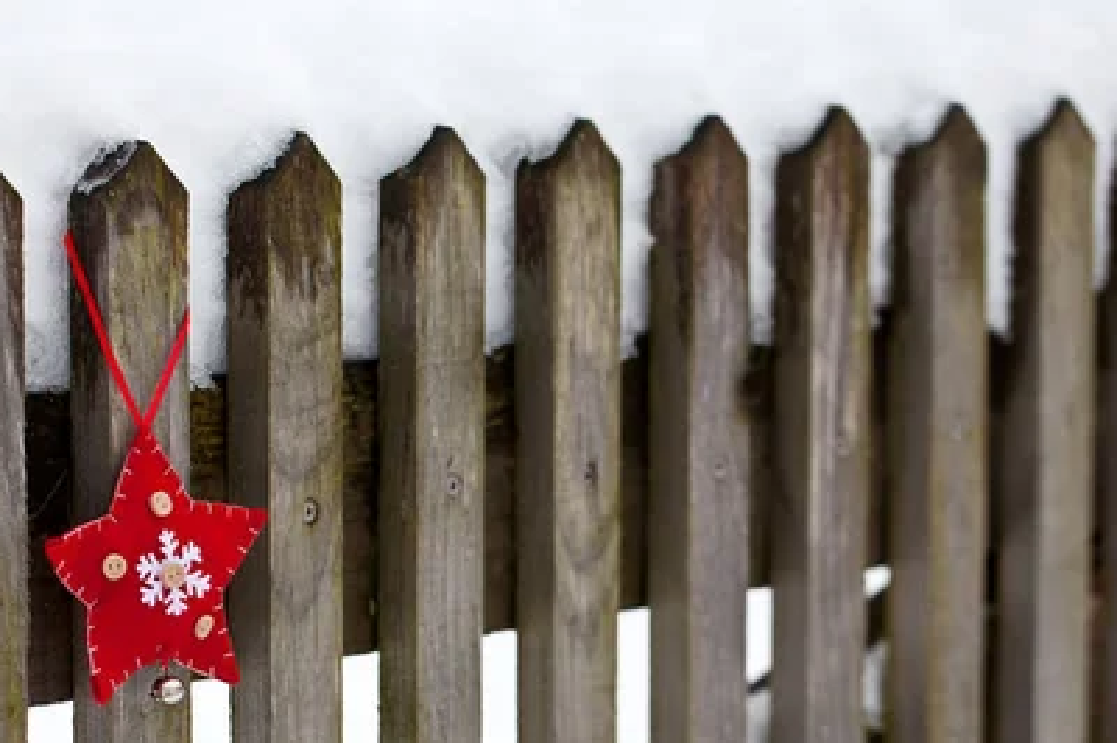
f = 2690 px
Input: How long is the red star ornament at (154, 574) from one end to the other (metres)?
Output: approx. 0.120 metres
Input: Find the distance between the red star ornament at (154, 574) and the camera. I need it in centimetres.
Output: approx. 121.9 centimetres
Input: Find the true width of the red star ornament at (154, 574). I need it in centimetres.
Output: approx. 8.3 centimetres
